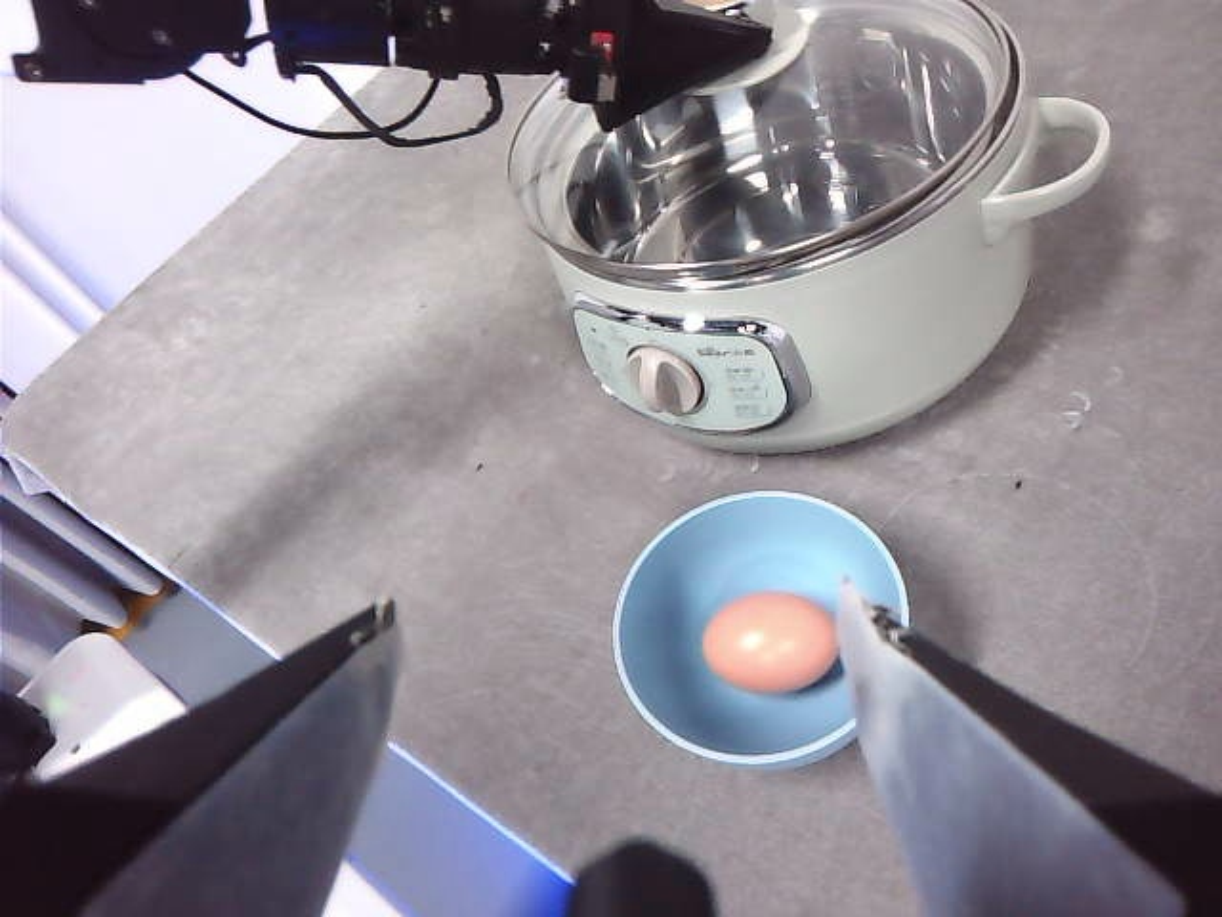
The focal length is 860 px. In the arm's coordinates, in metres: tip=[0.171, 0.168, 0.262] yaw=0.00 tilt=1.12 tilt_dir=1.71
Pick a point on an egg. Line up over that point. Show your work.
Egg: pixel (772, 640)
Going straight down, the gripper lands: below the picture
Gap right in the picture ~ 0.006 m
Gap up in the picture ~ 0.109 m
Picture right, in the arm's axes = (cos(yaw), sin(yaw)) = (cos(0.00), sin(0.00)) = (1.000, 0.000)
Picture up, in the arm's axes = (-sin(yaw), cos(yaw)) = (0.000, 1.000)
Move = gap right * picture right + gap up * picture up = 0.006 * (1.000, 0.000) + 0.109 * (0.000, 1.000) = (0.006, 0.109) m
Target = tip + move = (0.171, 0.168) + (0.006, 0.109) = (0.177, 0.277) m
Distance to move = sqrt(0.006**2 + 0.109**2) = 0.109 m
Lined up before the move (within 0.02 m)? 0.109 >= 0.02, so no
